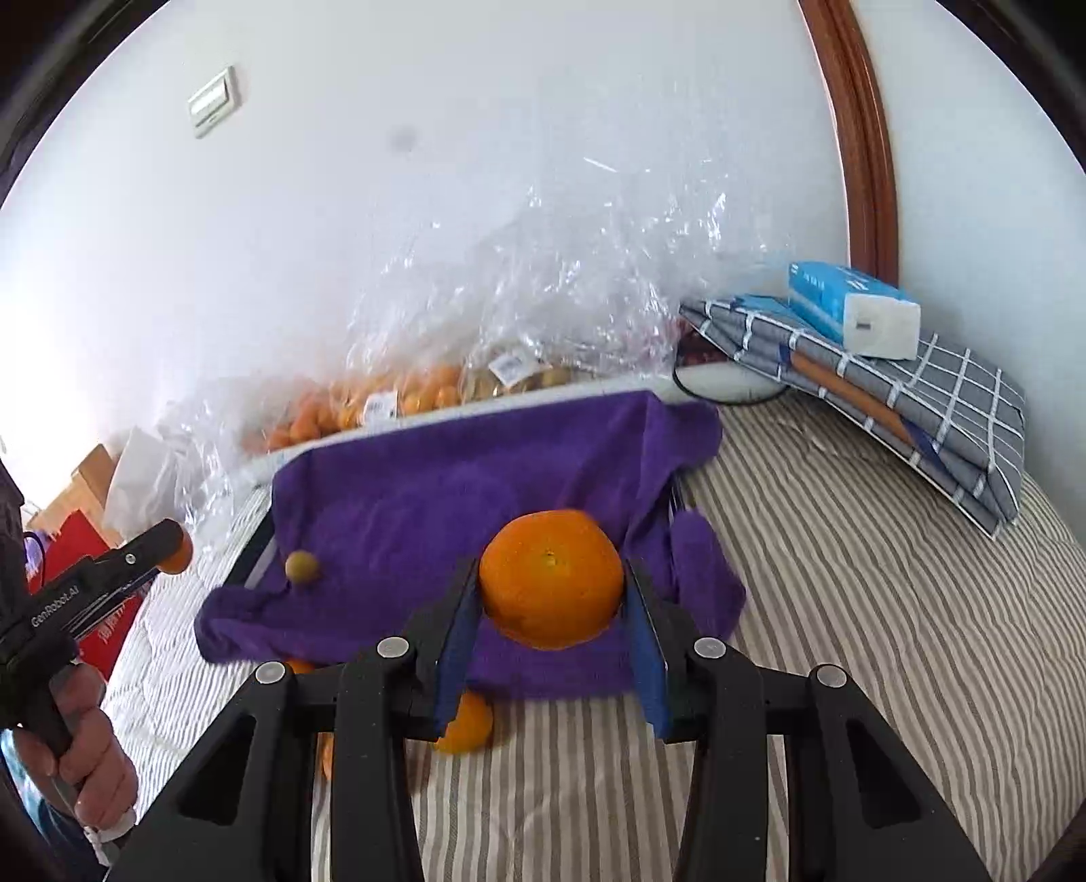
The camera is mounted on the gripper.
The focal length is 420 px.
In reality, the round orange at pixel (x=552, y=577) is 3.7 cm wide.
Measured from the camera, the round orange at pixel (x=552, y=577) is 10.1 cm away.
